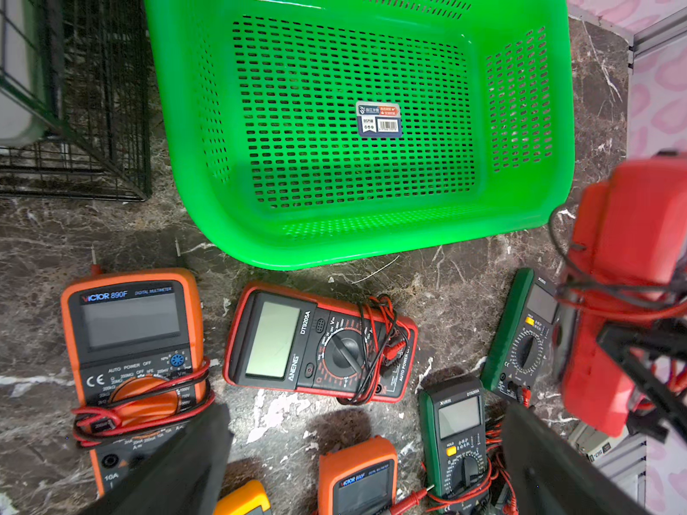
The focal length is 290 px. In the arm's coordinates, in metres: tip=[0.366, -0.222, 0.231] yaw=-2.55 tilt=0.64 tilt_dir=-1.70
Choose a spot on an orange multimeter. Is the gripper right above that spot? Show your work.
Orange multimeter: pixel (356, 471)
Spot straight below the gripper: (277, 316)
Gap right in the picture ≈ 0.070 m
Gap up in the picture ≈ -0.143 m
Picture right, in the arm's axes = (cos(yaw), sin(yaw)) = (cos(-2.55), sin(-2.55)) = (-0.830, -0.558)
Picture up, in the arm's axes = (-sin(yaw), cos(yaw)) = (0.558, -0.830)
Move = gap right × picture right + gap up × picture up = 0.070 × (-0.830, -0.558) + (-0.143) × (0.558, -0.830) = (-0.138, 0.080) m
New position = tip + move = (0.366, -0.222) + (-0.138, 0.080) = (0.228, -0.142) m
Length of the move = √((-0.138)² + 0.080²) = 0.160 m
Lined up (within 0.02 m)? 0.160 ≥ 0.02, so no
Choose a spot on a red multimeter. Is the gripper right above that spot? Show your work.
Red multimeter: pixel (296, 346)
Spot straight below the gripper: (277, 316)
Gap right in the picture ≈ 0.017 m
Gap up in the picture ≈ -0.027 m
Picture right, in the arm's axes = (cos(yaw), sin(yaw)) = (cos(-2.55), sin(-2.55)) = (-0.830, -0.558)
Picture up, in the arm's axes = (-sin(yaw), cos(yaw)) = (0.558, -0.830)
Move = gap right × picture right + gap up × picture up = 0.017 × (-0.830, -0.558) + (-0.027) × (0.558, -0.830) = (-0.029, 0.013) m
New position = tip + move = (0.366, -0.222) + (-0.029, 0.013) = (0.337, -0.209) m
Length of the move = √((-0.029)² + 0.013²) = 0.032 m
Lined up (within 0.02 m)? 0.032 ≥ 0.02, so no
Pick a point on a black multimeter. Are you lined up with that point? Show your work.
Black multimeter: pixel (451, 403)
Spot straight below the gripper: (277, 316)
Gap right in the picture ≈ 0.203 m
Gap up in the picture ≈ -0.117 m
Picture right, in the arm's axes = (cos(yaw), sin(yaw)) = (cos(-2.55), sin(-2.55)) = (-0.830, -0.558)
Picture up, in the arm's axes = (-sin(yaw), cos(yaw)) = (0.558, -0.830)
Move = gap right × picture right + gap up × picture up = 0.203 × (-0.830, -0.558) + (-0.117) × (0.558, -0.830) = (-0.234, -0.016) m
New position = tip + move = (0.366, -0.222) + (-0.234, -0.016) = (0.132, -0.238) m
Length of the move = √((-0.234)² + (-0.016)²) = 0.235 m
Lined up (within 0.02 m)? 0.235 ≥ 0.02, so no
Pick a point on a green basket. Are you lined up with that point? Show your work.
Green basket: pixel (299, 194)
Spot straight below the gripper: (277, 316)
Gap right in the picture ≈ 0.023 m
Gap up in the picture ≈ 0.108 m
Picture right, in the arm's axes = (cos(yaw), sin(yaw)) = (cos(-2.55), sin(-2.55)) = (-0.830, -0.558)
Picture up, in the arm's axes = (-sin(yaw), cos(yaw)) = (0.558, -0.830)
Move = gap right × picture right + gap up × picture up = 0.023 × (-0.830, -0.558) + 0.108 × (0.558, -0.830) = (0.041, -0.102) m
New position = tip + move = (0.366, -0.222) + (0.041, -0.102) = (0.407, -0.324) m
Length of the move = √(0.041² + (-0.102)²) = 0.110 m
Lined up (within 0.02 m)? 0.110 ≥ 0.02, so no
